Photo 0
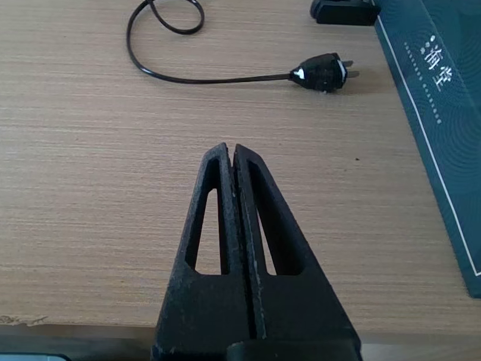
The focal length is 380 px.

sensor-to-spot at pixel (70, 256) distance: 23 centimeters
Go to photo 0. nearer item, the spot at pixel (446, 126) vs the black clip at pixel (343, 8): the spot at pixel (446, 126)
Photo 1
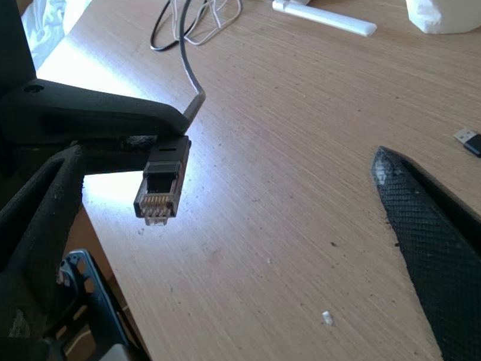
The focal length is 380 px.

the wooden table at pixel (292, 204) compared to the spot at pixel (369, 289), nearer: the spot at pixel (369, 289)
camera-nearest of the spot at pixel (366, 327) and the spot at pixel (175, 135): the spot at pixel (175, 135)
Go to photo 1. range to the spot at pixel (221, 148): 49 centimeters
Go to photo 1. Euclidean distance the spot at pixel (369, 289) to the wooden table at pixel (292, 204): 11 centimeters
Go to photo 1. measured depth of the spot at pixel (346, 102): 41 centimeters
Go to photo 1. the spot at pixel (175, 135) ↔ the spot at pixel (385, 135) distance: 27 centimeters
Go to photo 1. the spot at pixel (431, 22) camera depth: 37 centimeters
